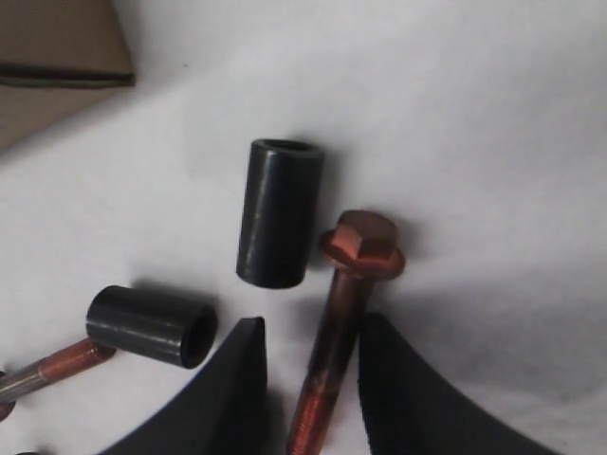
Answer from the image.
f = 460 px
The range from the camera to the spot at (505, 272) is 11.0cm.
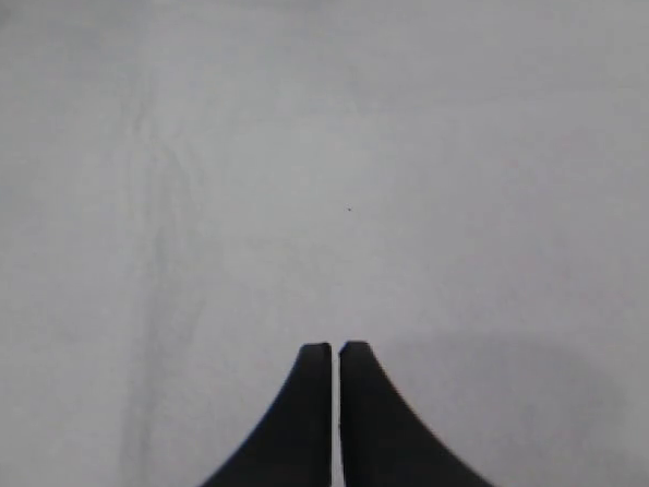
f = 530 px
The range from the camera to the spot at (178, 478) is 19.6cm.
